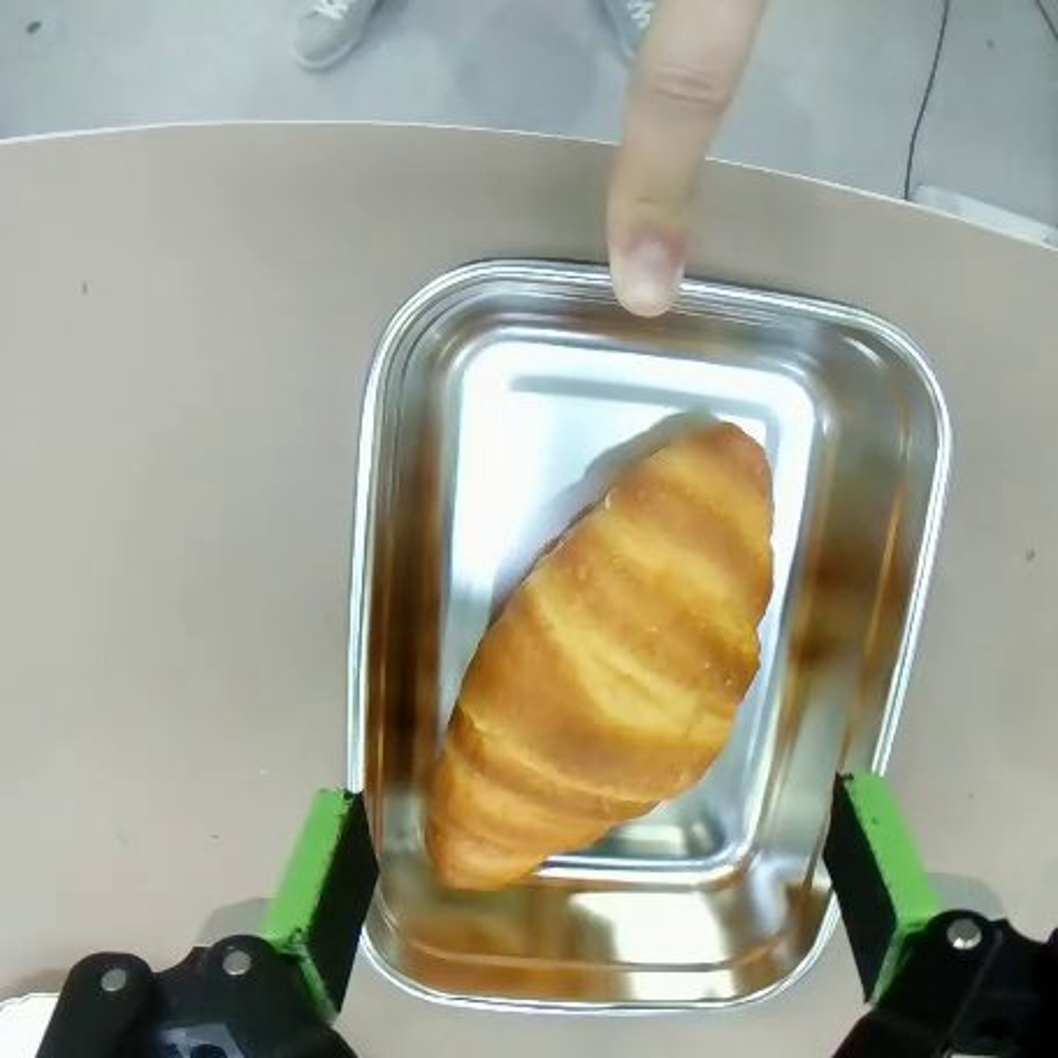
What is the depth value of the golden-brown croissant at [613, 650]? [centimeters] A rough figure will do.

19 cm

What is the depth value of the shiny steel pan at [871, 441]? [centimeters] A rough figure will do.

20 cm

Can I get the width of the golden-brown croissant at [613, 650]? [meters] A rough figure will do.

0.07 m

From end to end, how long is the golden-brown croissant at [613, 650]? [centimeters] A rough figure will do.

14 cm

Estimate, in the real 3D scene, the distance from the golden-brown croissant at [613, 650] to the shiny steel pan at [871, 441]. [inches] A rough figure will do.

3 in

